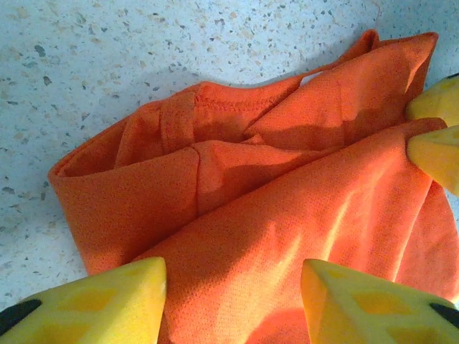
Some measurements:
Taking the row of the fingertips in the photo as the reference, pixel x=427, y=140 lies above it.
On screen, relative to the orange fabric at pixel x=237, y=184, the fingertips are lower.
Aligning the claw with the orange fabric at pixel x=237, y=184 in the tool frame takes 0.1cm right and 0.8cm up.
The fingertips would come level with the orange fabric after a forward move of 4.7cm.
